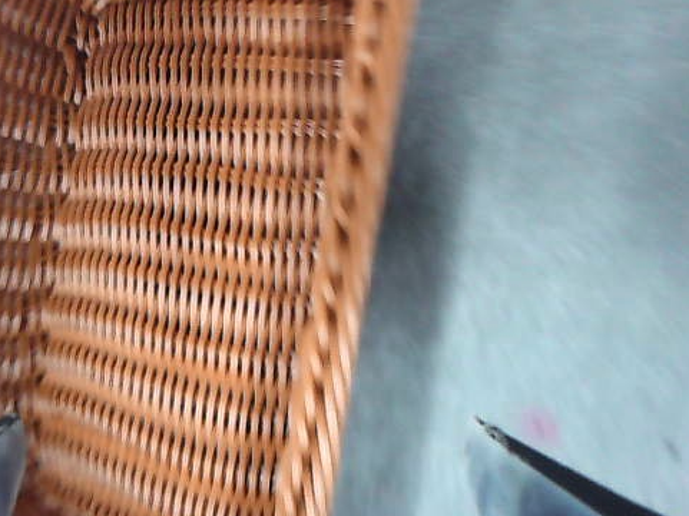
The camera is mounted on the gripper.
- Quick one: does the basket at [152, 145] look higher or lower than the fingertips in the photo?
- Higher.
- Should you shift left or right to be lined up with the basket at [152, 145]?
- Left.
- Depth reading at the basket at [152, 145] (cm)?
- 25.9cm.
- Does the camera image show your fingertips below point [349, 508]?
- No.
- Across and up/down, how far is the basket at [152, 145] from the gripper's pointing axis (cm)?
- Left 4.2cm / up 3.9cm.
